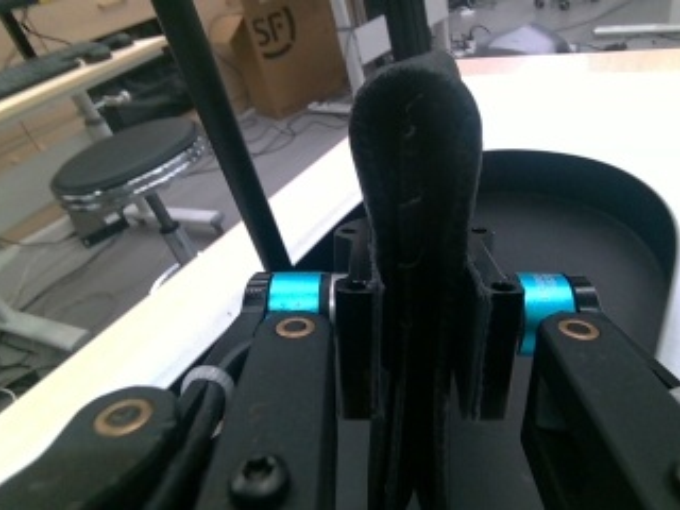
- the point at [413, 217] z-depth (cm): 8
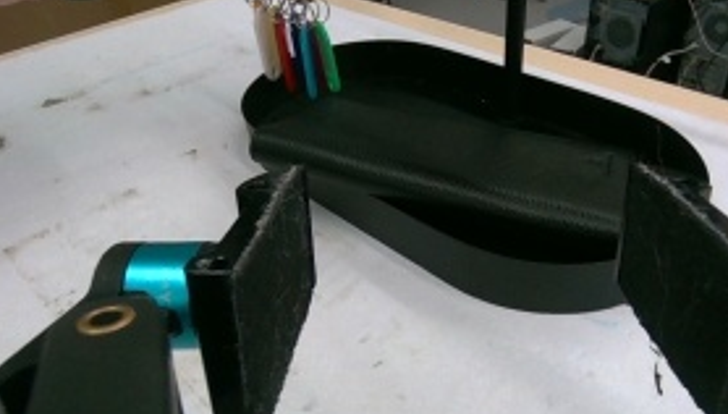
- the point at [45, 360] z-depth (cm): 6
